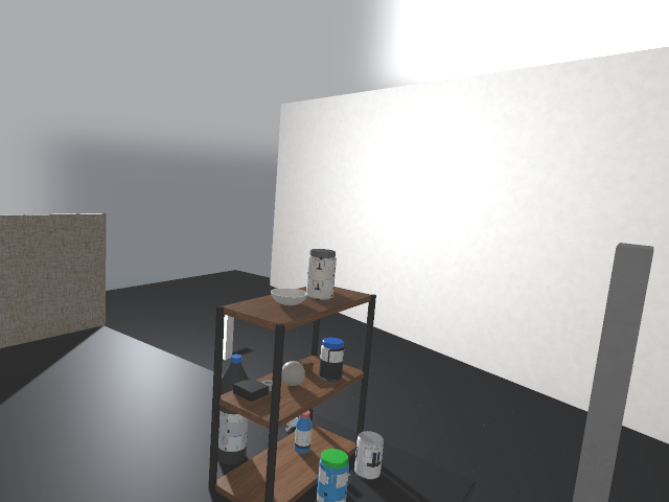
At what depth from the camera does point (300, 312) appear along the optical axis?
1.185m

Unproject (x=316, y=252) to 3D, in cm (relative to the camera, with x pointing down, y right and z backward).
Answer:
(0.6, -5.3, -130.3)

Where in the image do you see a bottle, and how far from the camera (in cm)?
(303, 433), 141.2 cm

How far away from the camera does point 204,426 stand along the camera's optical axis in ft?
5.057

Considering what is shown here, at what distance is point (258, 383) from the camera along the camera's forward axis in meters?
1.254

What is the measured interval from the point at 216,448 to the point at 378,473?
473 mm

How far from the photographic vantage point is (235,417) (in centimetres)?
133.4

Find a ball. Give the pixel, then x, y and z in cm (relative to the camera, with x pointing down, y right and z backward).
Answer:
(293, 373), at (33.4, -11.5, -128.8)

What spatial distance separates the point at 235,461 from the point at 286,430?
0.247m

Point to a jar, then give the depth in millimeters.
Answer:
(321, 274), 1304 millimeters

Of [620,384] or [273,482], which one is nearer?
[273,482]

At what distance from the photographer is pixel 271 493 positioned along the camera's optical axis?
1.119 m

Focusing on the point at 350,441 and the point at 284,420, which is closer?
the point at 284,420

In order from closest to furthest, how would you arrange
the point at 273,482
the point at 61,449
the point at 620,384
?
1. the point at 273,482
2. the point at 61,449
3. the point at 620,384

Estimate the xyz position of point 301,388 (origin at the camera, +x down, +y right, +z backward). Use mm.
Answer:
(379, -94, -1308)

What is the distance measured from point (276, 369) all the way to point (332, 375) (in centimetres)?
33.2

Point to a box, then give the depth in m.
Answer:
[250, 389], 1.212 m

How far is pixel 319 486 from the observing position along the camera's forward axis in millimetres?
1228

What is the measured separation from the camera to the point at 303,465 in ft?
4.464

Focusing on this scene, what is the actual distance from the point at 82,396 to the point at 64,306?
28.93 inches

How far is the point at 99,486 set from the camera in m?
1.192
